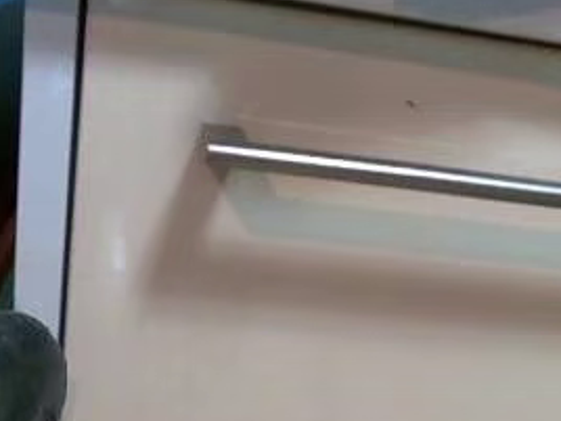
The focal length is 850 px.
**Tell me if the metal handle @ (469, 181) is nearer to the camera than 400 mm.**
Yes

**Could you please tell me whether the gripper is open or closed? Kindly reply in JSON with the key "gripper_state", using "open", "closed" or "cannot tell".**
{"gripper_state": "cannot tell"}

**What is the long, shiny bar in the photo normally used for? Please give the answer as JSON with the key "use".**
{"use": "pulling something open or pushing it closed"}

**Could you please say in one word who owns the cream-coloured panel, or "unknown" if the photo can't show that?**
Unknown

